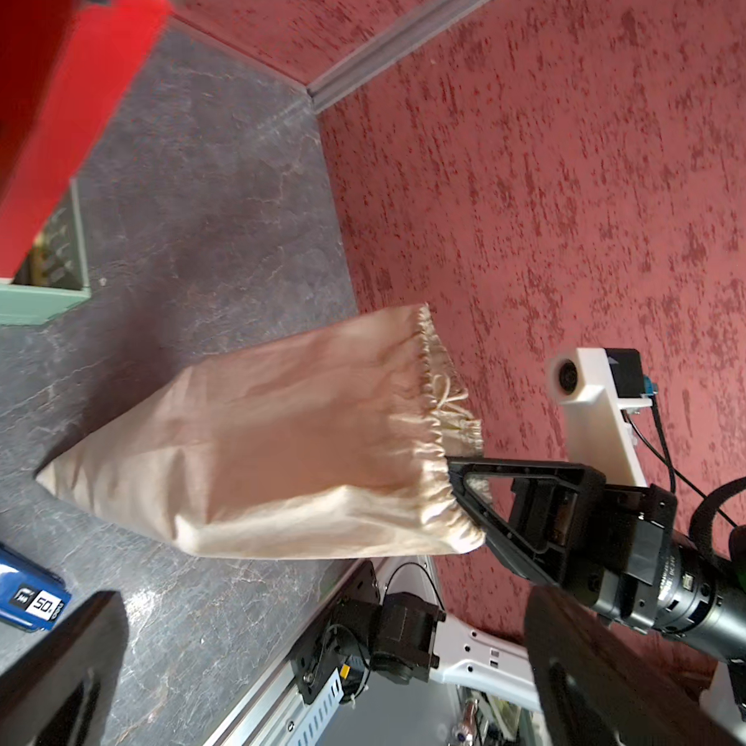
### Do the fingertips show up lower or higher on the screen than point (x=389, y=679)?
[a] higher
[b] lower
[a]

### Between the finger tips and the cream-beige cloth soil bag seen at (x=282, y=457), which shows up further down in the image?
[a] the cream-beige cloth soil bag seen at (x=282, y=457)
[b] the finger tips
[b]

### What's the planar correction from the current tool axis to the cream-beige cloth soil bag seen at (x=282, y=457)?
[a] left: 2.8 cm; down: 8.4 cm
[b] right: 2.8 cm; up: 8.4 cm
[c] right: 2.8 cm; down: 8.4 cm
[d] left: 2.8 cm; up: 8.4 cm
[a]

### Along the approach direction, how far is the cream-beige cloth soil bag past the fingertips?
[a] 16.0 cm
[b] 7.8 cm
[a]

